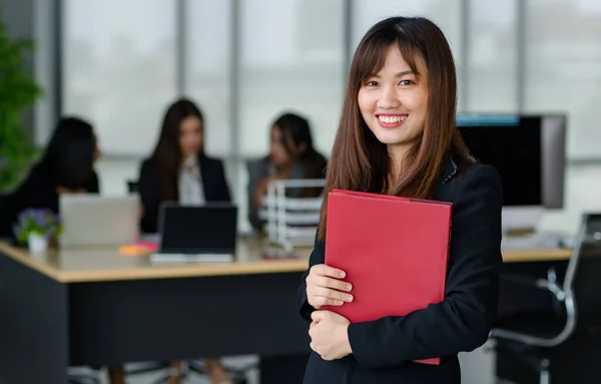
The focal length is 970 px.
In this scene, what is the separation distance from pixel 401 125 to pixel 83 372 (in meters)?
4.24

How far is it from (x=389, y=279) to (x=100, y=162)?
21.4 ft

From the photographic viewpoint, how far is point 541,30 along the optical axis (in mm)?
7906

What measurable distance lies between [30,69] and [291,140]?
313 centimetres

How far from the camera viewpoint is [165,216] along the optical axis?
3.92m

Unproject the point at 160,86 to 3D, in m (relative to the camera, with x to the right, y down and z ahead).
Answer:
(-1.12, -0.84, 7.77)

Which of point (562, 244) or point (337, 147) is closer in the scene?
point (337, 147)

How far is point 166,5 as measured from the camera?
25.2 ft

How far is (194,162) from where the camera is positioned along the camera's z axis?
5238 mm

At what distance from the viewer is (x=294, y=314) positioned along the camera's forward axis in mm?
3980

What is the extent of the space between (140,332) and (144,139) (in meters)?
4.16

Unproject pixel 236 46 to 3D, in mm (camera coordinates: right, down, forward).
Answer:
(-510, -1166, 7781)

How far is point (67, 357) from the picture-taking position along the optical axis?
3617mm

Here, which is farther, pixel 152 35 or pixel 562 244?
pixel 152 35

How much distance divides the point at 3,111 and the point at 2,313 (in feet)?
7.73

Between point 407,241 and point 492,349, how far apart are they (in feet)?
10.6

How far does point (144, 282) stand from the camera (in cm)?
378

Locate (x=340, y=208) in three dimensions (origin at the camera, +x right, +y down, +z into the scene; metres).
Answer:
(0.06, 0.03, 1.59)

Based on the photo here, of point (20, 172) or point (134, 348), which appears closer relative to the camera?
point (134, 348)

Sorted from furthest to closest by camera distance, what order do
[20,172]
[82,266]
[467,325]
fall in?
[20,172]
[82,266]
[467,325]

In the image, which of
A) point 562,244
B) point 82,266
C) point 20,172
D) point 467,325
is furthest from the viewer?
point 20,172

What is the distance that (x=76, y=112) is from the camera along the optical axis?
768 centimetres

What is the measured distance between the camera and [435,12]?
7.89 m
